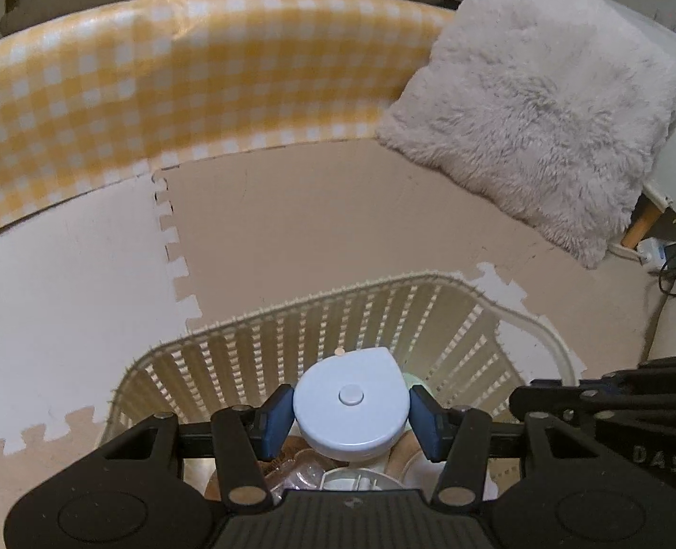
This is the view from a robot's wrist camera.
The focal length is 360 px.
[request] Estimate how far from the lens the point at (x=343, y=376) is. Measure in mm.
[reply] 146 mm
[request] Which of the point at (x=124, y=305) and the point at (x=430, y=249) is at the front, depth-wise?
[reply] the point at (x=124, y=305)
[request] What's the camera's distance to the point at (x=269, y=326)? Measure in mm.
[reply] 156 mm
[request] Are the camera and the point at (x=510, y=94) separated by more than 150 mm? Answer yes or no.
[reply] yes
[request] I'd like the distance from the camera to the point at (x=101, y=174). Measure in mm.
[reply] 348 mm
